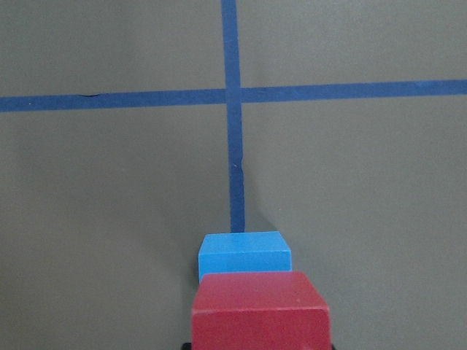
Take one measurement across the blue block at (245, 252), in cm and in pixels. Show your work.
Physical span ≈ 5.0 cm
Endpoints: (198, 258), (289, 248)
Span in pixels = sqrt((289 - 198)^2 + (258 - 248)^2) = 92 px
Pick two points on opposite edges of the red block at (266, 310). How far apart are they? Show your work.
Physical span ≈ 5.1 cm
Endpoints: (192, 310), (328, 310)
Span in pixels = 328 - 192 = 136 px
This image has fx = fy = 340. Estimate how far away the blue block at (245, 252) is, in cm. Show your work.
Distance = focal length * physical span / span in pixels = 340 * 5.0 / 92 = 18.5 cm
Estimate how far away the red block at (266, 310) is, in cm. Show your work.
Distance = focal length * physical span / span in pixels = 340 * 5.1 / 136 = 12.7 cm
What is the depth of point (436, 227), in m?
0.232
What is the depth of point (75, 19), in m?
0.226
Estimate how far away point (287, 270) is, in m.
0.166
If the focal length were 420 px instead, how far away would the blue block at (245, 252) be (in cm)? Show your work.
Distance = focal length * physical span / span in pixels = 420 * 5.0 / 92 = 22.8 cm
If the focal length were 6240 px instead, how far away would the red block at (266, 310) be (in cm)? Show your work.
Distance = focal length * physical span / span in pixels = 6240 * 5.1 / 136 = 234.0 cm
